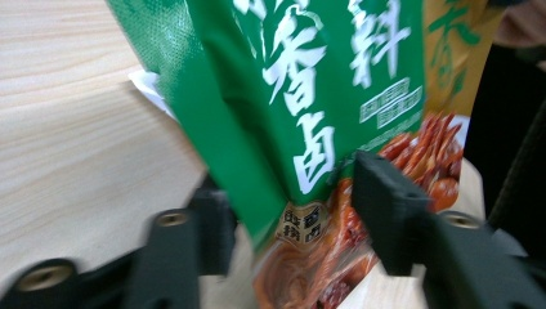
- Which has the larger depth value, the surface at (108, 121) or the surface at (101, 263)? Reply in plain English.
- Between the surface at (101, 263) and the surface at (108, 121), the one that lies farther from the camera is the surface at (108, 121).
- In terms of distance from the camera, does the surface at (340, 21) exceed the surface at (72, 131)? Return a boolean.
- False
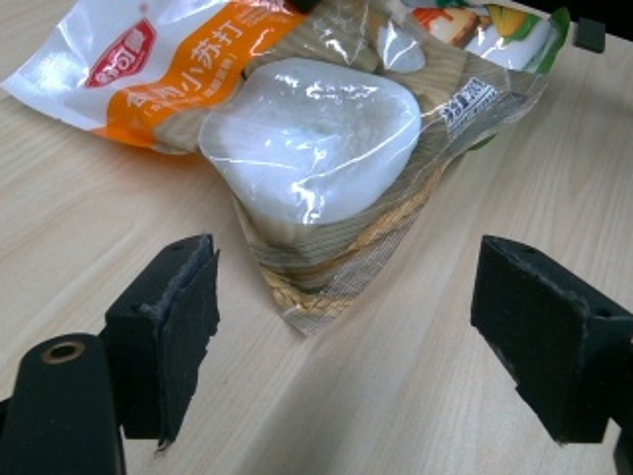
- Which has the larger depth value, the surface at (111, 64) or the surface at (626, 321)? Reply in plain English.
- Between the surface at (626, 321) and the surface at (111, 64), the one that lies farther from the camera is the surface at (111, 64).
- In terms of distance from the camera, does the surface at (400, 347) exceed the surface at (487, 315)? Return a boolean.
- True
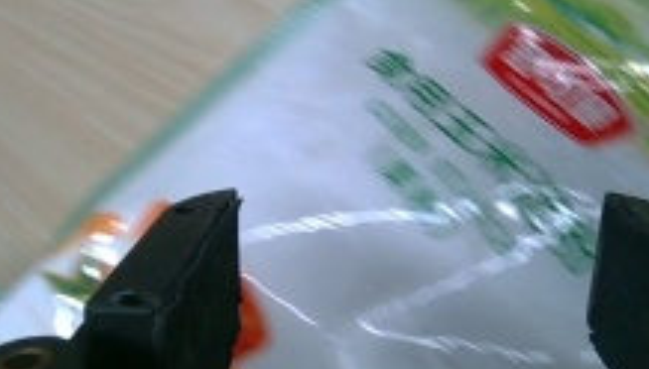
- Which has the larger depth value, the surface at (4, 174) or the surface at (25, 284)? Reply in plain English.
- Between the surface at (25, 284) and the surface at (4, 174), the one that lies farther from the camera is the surface at (4, 174).
- In terms of distance from the camera, does the surface at (328, 114) exceed the surface at (28, 355)? Return a boolean.
- True
